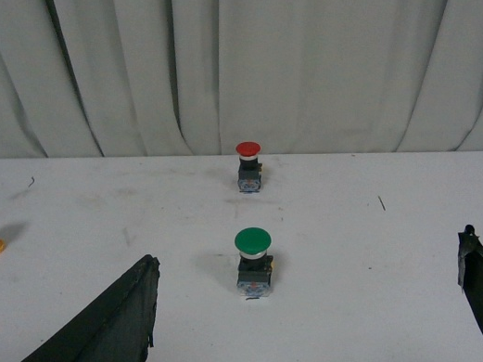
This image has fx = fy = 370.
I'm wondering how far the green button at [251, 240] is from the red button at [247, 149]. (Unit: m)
~0.207 m.
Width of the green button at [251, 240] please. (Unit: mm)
~37 mm.
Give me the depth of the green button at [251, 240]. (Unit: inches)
~15.1 in.
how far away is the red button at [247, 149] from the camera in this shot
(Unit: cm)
~56.2 cm.
